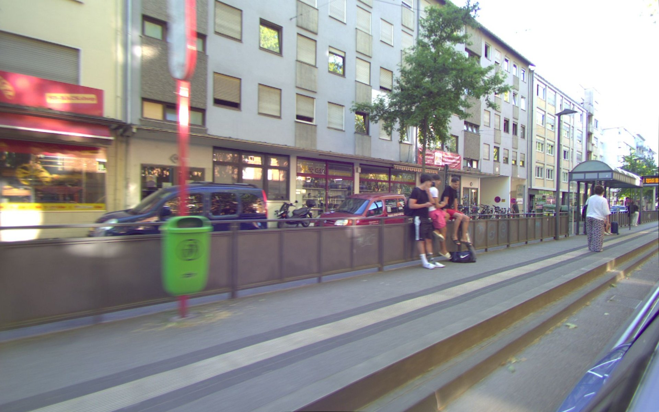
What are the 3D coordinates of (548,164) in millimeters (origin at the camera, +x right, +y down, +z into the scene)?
(24930, -4013, 37947)

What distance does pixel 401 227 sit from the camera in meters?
6.54

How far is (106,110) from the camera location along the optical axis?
11197 millimetres

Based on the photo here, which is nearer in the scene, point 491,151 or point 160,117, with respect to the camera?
point 160,117

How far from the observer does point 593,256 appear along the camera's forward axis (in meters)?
7.48

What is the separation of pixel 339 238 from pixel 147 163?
30.9 ft

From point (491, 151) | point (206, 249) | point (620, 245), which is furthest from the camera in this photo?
point (491, 151)

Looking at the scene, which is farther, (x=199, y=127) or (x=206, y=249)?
(x=199, y=127)

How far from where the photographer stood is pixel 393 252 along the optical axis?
249 inches

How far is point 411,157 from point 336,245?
58.0 feet

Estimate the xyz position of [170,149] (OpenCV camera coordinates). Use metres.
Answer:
(-5.67, -1.85, 12.48)

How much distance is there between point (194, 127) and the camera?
13.0 metres

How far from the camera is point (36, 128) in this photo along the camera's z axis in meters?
8.97

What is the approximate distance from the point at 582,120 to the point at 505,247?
4984 cm

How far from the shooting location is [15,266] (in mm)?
2942

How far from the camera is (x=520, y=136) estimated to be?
32.9 metres

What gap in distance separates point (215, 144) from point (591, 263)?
12157 millimetres

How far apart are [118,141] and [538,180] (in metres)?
38.6

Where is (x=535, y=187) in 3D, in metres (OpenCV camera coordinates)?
(22.19, -1.51, 35.95)

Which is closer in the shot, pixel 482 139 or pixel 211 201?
pixel 211 201

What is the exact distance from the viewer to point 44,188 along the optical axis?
1024 cm

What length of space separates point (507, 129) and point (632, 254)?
25.3 m

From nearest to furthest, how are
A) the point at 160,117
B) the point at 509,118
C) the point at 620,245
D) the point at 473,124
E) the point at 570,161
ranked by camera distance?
1. the point at 620,245
2. the point at 160,117
3. the point at 473,124
4. the point at 509,118
5. the point at 570,161
